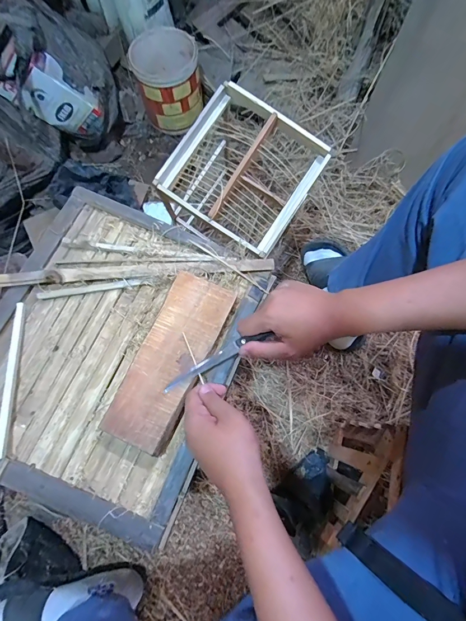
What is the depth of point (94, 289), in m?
0.466
